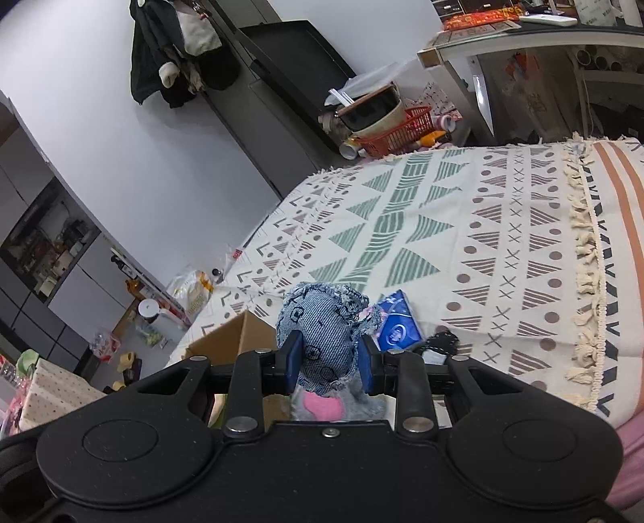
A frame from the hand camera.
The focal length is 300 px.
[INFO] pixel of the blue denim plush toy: (322, 334)
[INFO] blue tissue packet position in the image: (397, 326)
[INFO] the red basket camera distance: 65 cm
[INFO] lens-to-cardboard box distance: 43 cm
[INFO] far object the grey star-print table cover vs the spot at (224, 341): Not in the image
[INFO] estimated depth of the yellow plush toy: Not found
